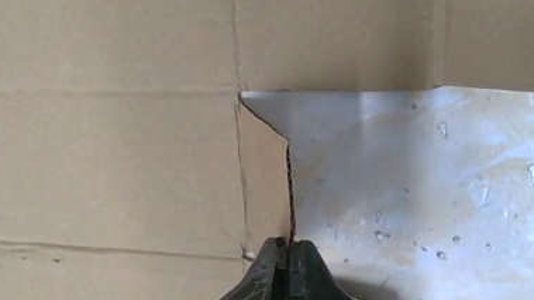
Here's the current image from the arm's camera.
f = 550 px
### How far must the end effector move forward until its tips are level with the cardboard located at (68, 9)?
8.6 cm.

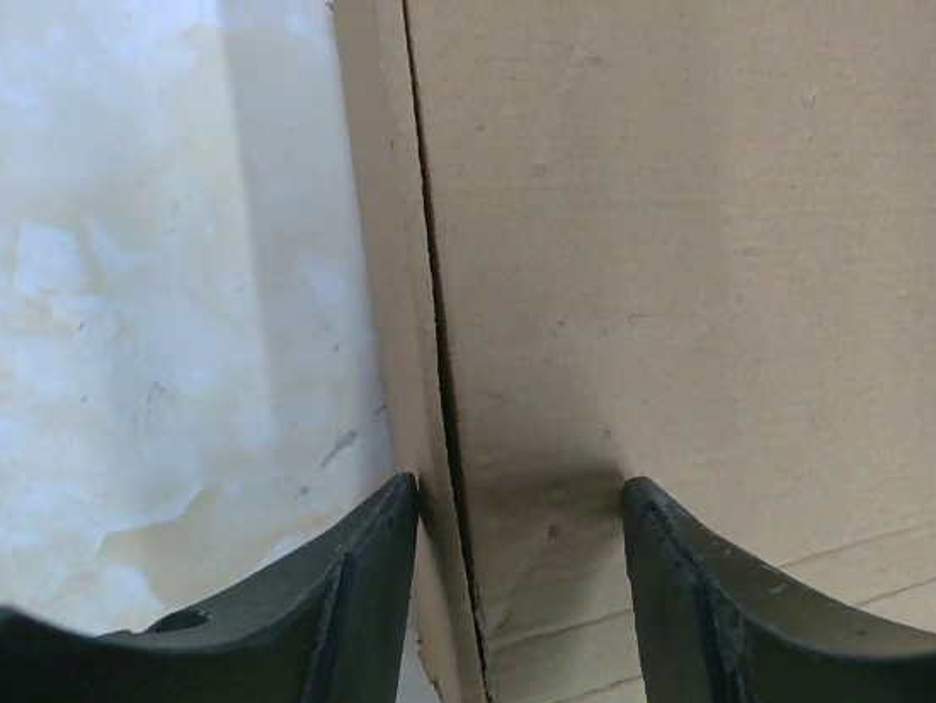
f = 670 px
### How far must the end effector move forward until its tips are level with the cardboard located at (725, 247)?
5.1 cm.

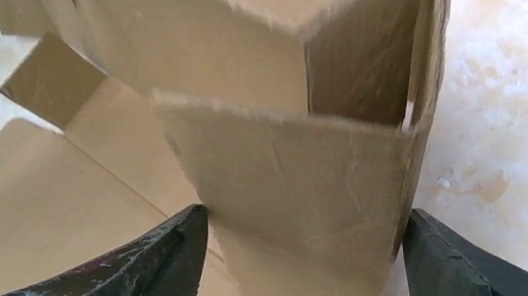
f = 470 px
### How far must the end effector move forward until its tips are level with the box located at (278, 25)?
0.7 cm.

